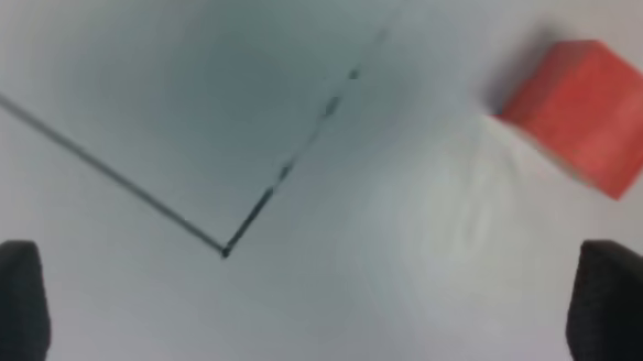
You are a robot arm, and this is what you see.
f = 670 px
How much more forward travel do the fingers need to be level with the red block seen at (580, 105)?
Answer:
around 111 mm
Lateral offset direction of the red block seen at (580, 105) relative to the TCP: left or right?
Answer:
right
